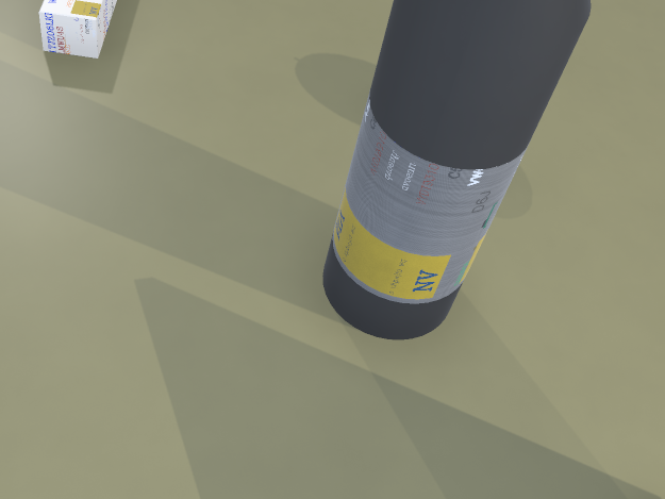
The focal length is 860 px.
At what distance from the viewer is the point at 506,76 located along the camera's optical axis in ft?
1.252

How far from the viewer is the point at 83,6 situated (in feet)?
2.112

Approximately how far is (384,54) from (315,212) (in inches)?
7.86

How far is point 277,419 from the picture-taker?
495 mm

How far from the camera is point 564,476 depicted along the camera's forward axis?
0.504 m

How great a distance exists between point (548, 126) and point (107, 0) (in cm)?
36.9

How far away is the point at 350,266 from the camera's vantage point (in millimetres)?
513

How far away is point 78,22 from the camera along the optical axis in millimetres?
639

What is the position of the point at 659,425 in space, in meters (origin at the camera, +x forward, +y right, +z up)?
(0.538, 0.202, -0.109)

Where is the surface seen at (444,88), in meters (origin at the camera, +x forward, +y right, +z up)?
(0.393, 0.051, 0.073)

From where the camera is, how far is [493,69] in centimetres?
37.9

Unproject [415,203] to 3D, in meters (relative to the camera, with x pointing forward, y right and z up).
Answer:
(0.449, 0.043, 0.024)

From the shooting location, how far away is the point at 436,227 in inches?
18.11

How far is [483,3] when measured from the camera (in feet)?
1.188

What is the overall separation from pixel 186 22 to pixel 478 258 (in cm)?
31.7
